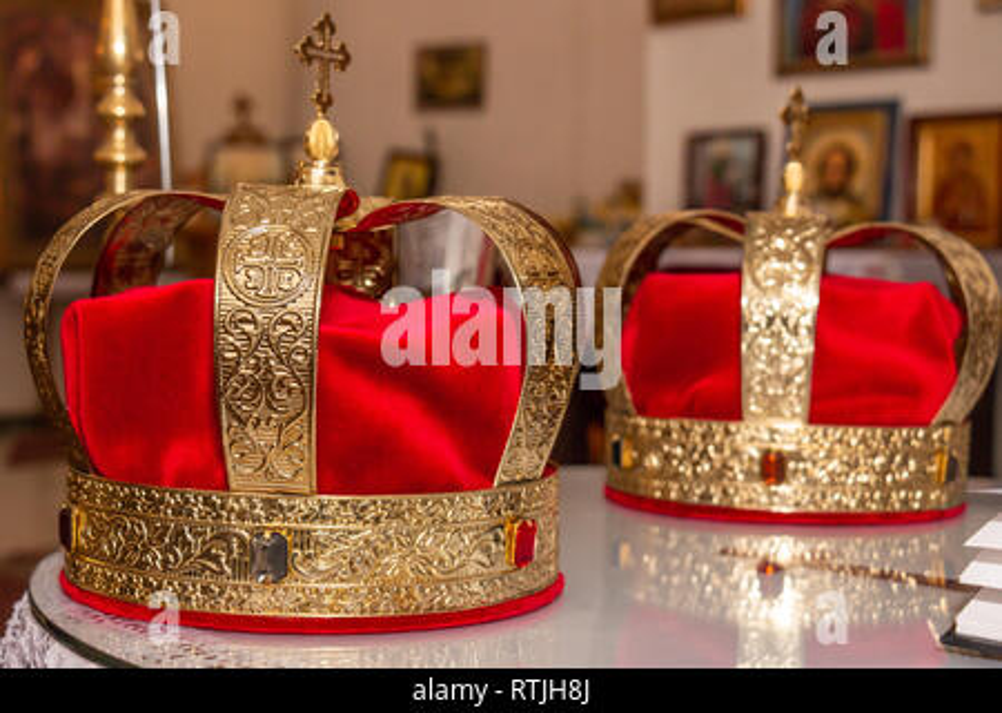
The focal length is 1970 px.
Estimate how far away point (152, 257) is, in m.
0.920
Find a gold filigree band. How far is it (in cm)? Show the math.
Location: (310, 553)
Endpoints: (70, 544), (555, 553)
Span in the image = √((555 - 70)² + (553 - 544)²) = 485 px
Actual span ≈ 18.9 cm
Depth = focal length · actual span / span in the image = 1970 · 18.9 / 485 = 76.8 cm
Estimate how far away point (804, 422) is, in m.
0.970
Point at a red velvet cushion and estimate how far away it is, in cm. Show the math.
Location: (352, 397)
Endpoints: (67, 375), (508, 424)
Span in the image = √((508 - 67)² + (424 - 375)²) = 444 px
Actual span ≈ 17.3 cm
Depth = focal length · actual span / span in the image = 1970 · 17.3 / 444 = 76.8 cm
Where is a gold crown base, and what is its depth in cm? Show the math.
Location: (789, 464)
Endpoints: (606, 455), (963, 473)
Span in the image = √((963 - 606)² + (473 - 455)²) = 357 px
Actual span ≈ 17.7 cm
Depth = focal length · actual span / span in the image = 1970 · 17.7 / 357 = 97.7 cm
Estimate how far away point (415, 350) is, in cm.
76.4
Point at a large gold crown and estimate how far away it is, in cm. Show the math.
Location: (274, 435)
Endpoints: (208, 194), (386, 627)
Span in the image = √((386 - 208)² + (627 - 194)²) = 468 px
Actual span ≈ 18.1 cm
Depth = focal length · actual span / span in the image = 1970 · 18.1 / 468 = 76.2 cm
